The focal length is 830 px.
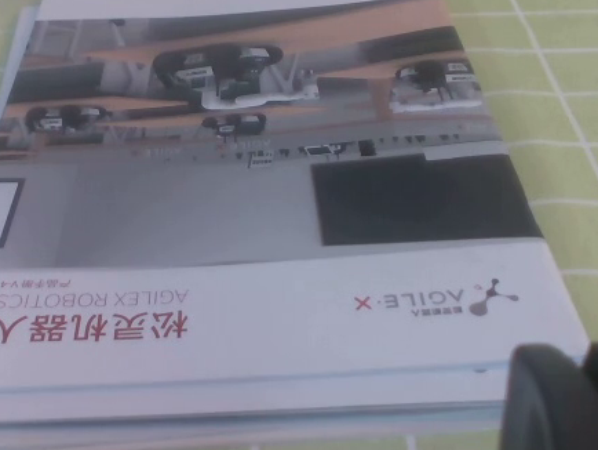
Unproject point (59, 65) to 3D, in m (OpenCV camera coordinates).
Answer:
(-0.117, -0.078, 0.405)

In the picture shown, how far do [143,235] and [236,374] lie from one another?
7.5 centimetres

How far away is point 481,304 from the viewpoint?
0.932 feet

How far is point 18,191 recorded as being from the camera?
330 mm

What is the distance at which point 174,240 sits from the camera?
0.308 m

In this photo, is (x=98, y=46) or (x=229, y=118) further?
(x=98, y=46)

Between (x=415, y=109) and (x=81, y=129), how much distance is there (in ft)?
0.479

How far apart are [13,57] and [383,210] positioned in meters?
0.221

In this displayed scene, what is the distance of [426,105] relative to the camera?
0.371 metres

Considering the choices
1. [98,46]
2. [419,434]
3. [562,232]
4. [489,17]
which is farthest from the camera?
[489,17]

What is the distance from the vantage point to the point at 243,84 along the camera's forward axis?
15.32 inches

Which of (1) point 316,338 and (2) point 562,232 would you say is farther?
(2) point 562,232

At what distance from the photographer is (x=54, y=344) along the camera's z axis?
0.270 m

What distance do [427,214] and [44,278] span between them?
143 millimetres

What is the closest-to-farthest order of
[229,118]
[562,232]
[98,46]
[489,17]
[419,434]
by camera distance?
[419,434], [562,232], [229,118], [98,46], [489,17]

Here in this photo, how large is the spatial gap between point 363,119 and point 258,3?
12.2cm

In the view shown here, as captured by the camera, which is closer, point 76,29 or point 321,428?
point 321,428

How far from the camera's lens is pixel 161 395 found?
0.847ft

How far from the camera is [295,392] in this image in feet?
0.853

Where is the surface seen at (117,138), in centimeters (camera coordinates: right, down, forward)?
(-7.8, -3.7, 35.8)

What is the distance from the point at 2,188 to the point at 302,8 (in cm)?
19.2

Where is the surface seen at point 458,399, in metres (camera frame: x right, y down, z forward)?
(0.049, 0.054, 0.259)

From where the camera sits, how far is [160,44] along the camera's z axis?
0.419 meters
